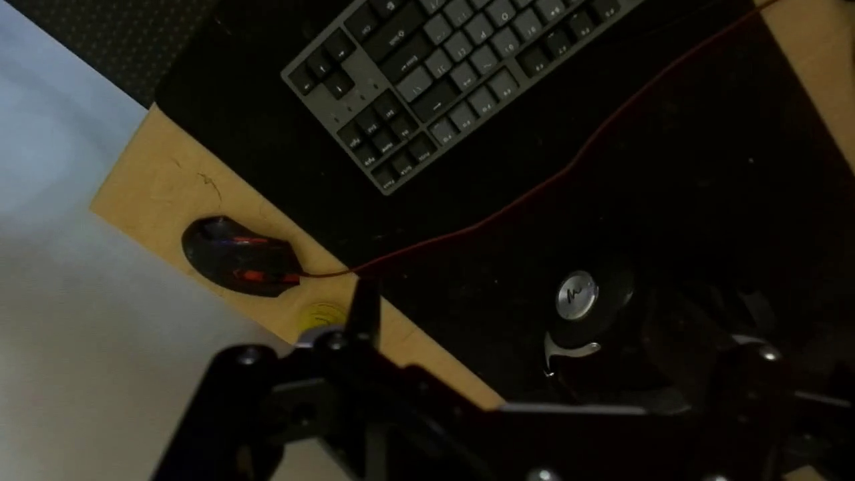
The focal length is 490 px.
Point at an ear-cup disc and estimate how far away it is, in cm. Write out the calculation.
Pixel: (578, 295)
Endpoints: (563, 319), (588, 273)
Size in pixels = sqrt((588 - 563)^2 + (319 - 273)^2) = 52 px
Real size: about 4.5 cm
Distance from the camera = focal length * real size / size in pixels = 490 * 4.5 / 52 = 42.4 cm
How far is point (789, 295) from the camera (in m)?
0.495
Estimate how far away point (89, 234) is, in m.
0.810
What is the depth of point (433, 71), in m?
0.374
